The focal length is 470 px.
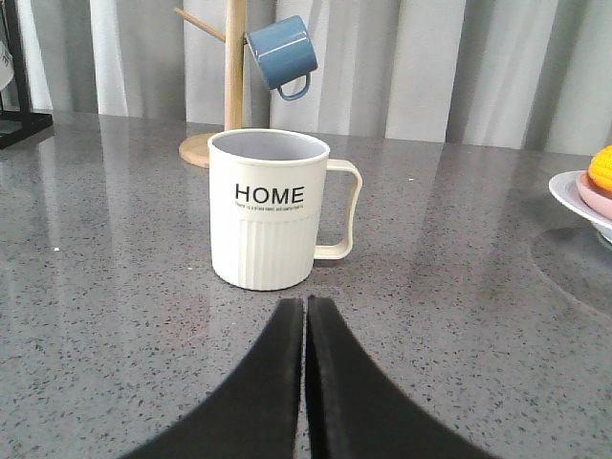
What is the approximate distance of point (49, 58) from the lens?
2.342ft

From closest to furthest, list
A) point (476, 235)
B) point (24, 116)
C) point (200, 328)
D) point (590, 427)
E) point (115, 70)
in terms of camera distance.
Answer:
point (590, 427)
point (200, 328)
point (476, 235)
point (24, 116)
point (115, 70)

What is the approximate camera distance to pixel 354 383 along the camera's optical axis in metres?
0.08

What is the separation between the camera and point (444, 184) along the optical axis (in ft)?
1.86

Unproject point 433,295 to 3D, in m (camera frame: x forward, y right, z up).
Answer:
(0.343, 0.091, -0.055)

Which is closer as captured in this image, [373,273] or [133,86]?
[373,273]

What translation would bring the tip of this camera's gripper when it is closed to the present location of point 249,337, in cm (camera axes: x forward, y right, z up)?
(16.7, -3.7, -4.0)

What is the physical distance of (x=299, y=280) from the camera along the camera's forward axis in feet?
1.10

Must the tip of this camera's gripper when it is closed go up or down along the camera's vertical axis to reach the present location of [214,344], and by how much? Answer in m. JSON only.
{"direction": "down", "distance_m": 0.042}

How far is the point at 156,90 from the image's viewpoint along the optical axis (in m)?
0.75

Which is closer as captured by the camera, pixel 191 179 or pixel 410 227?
pixel 410 227

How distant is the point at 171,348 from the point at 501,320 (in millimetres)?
216

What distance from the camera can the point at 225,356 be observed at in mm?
268

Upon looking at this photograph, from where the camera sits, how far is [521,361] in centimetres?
28.4

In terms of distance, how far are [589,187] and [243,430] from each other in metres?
0.50

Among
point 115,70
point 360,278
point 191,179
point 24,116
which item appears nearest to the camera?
point 360,278

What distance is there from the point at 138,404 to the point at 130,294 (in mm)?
98

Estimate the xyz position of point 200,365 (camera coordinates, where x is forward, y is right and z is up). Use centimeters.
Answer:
(26.0, -6.0, -8.1)

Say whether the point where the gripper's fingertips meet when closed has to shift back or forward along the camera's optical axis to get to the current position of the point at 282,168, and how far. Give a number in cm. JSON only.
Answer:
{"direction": "forward", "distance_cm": 16.9}

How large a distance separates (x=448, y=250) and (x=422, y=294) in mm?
82

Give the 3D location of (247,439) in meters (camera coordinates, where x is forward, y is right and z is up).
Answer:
(0.060, -0.008, -0.028)

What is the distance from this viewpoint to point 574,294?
1.178 ft

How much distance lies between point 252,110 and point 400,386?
560mm

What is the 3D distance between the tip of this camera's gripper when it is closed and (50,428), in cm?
16.9

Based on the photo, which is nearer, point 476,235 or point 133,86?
point 476,235

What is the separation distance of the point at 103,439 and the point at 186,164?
1.249 feet

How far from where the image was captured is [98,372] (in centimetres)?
25.1
